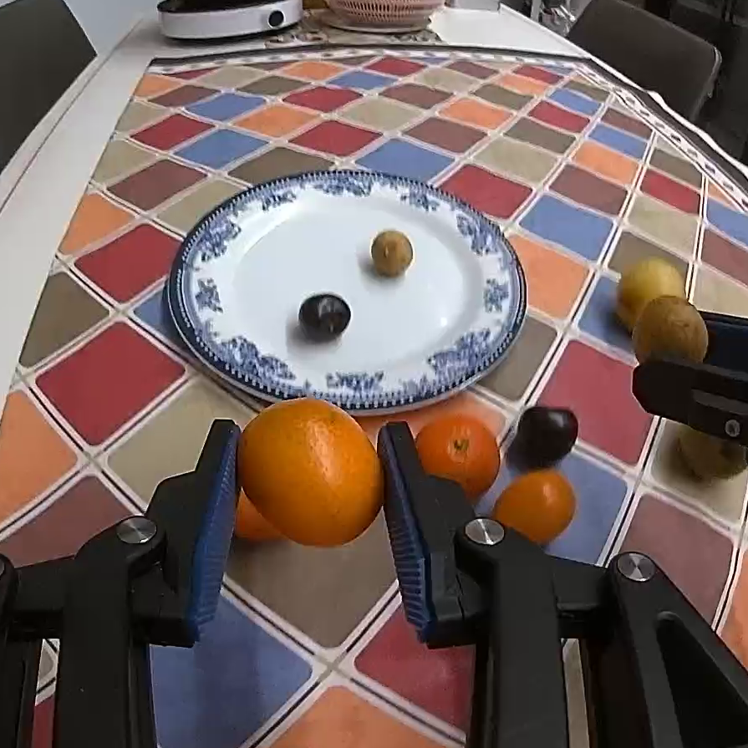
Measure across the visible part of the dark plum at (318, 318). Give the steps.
Actual size: about 2.8 cm
Edges: (298, 318), (350, 318)
Size in the image = 350 - 298 = 52 px
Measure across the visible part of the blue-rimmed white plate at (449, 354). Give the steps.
Actual size: about 21.7 cm
Edges: (171, 263), (524, 318)
Size in the image = sqrt((524 - 171)^2 + (318 - 263)^2) = 357 px
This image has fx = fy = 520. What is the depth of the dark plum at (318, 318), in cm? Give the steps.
Depth = focal length * actual size / size in the image = 520 * 2.8 / 52 = 28.0 cm
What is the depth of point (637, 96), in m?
0.603
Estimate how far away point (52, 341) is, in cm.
29.2
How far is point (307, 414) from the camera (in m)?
0.109
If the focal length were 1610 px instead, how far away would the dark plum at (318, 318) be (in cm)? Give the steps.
Depth = focal length * actual size / size in the image = 1610 * 2.8 / 52 = 86.7 cm
